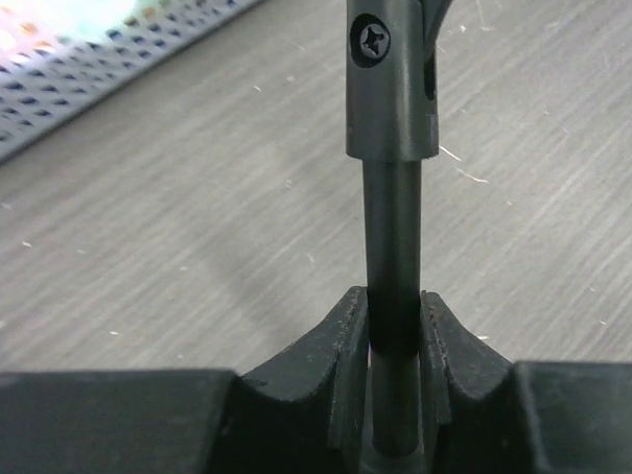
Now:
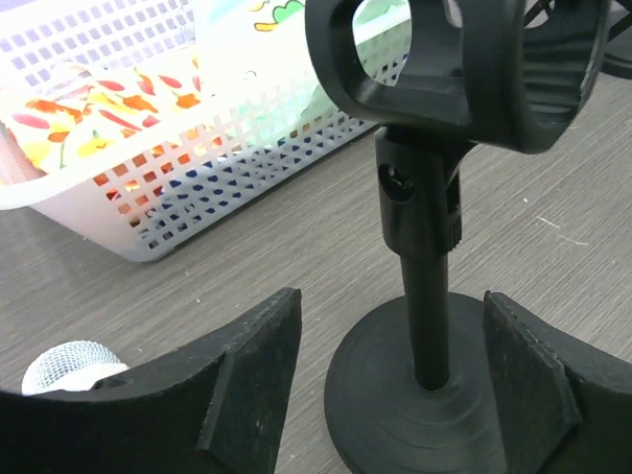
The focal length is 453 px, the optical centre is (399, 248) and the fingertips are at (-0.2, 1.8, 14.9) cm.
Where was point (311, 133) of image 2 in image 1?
[159, 18]
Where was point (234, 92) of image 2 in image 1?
out of view
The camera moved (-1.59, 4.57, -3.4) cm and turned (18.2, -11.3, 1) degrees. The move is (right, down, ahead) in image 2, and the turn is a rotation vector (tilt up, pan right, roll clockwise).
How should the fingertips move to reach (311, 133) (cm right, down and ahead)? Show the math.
Same point in image 1: (159, 18)
Lens distortion: small
Without the rotation = (159, 18) rotated by (-18.2, 11.3, -1) degrees = (278, 192)
Disparity in y = 192 - 133 = 59 px
Pixels from centre = 192 - 248 = -56 px
Depth = (focal length * move down - pixels from centre * move ahead) / disparity = (453 * 4.57 - (-56) * (-3.4)) / 59 = (2070.21 - 190.4) / 59 = 1879.81 / 59 = 31.9 cm
Right of the camera = (x - centre x) * depth / focal length = (311 - 399) * 31.9 / 453 = -6.2 cm
Down from the camera = (y - centre y) * depth / focal length = (133 - 248) * 31.9 / 453 = -8.1 cm
From the fingertips = (right, down, depth) - fingertips = (-6.2, -8.1, 31.9) - (-0.2, 1.8, 14.9) = (-6.0, -9.9, 17.0) cm
Would the fingertips close on that exact spot? no
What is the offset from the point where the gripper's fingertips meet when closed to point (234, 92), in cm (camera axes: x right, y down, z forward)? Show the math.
Same point in image 1: out of view, so can't triangulate
Depth ≈ 24.5 cm
Right of the camera = (x - centre x) * depth / focal length = (234 - 399) * 24.5 / 453 = -8.9 cm
Down from the camera = (y - centre y) * depth / focal length = (92 - 248) * 24.5 / 453 = -8.4 cm
From the fingertips = (right, down, depth) - fingertips = (-8.9, -8.4, 24.5) - (-0.2, 1.8, 14.9) = (-8.7, -10.2, 9.6) cm
Would the fingertips close on that exact spot? no
